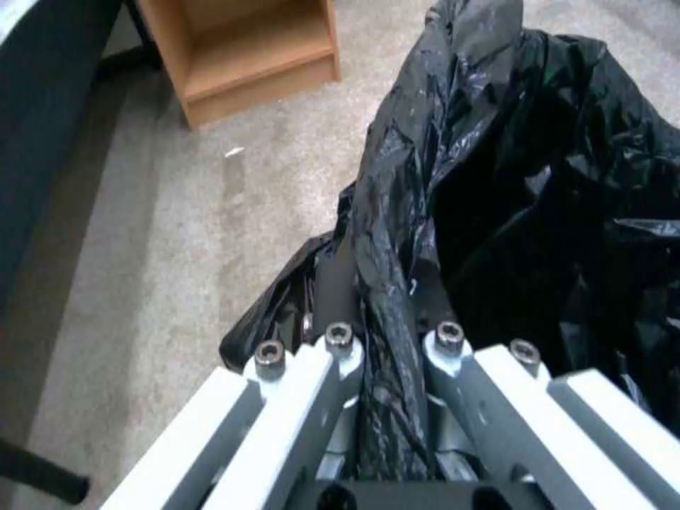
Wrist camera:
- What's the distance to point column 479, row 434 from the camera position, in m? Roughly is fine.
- About 0.08 m.
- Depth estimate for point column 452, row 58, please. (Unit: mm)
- About 128 mm.
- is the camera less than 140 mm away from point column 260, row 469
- Yes.
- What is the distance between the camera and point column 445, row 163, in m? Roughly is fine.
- About 0.13 m.
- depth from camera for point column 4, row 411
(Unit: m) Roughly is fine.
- About 0.54 m.
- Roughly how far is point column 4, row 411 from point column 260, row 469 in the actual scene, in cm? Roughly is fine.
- About 72 cm.
